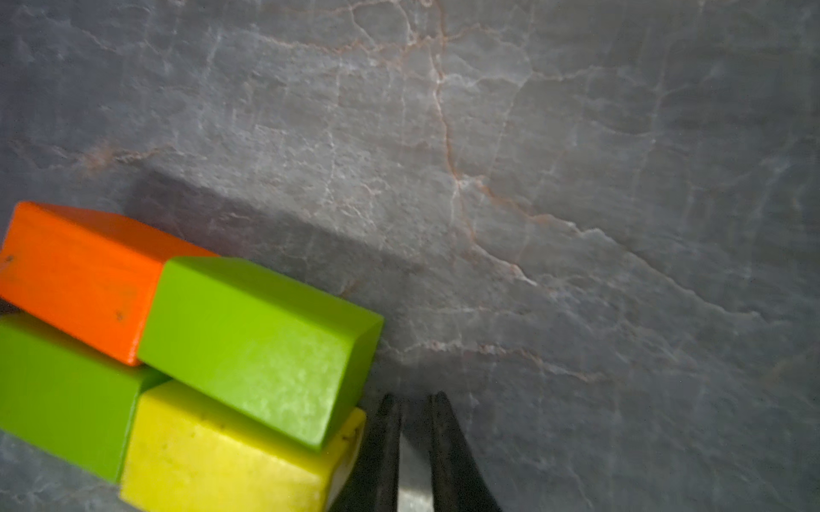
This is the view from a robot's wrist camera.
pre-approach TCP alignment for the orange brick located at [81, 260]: Left: 10 centimetres, up: 5 centimetres
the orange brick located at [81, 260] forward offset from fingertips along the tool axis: 1 centimetre
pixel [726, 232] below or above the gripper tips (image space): Above
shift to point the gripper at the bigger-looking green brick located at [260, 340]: Left: 4 centimetres, up: 3 centimetres
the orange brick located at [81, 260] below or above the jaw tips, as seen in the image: Above
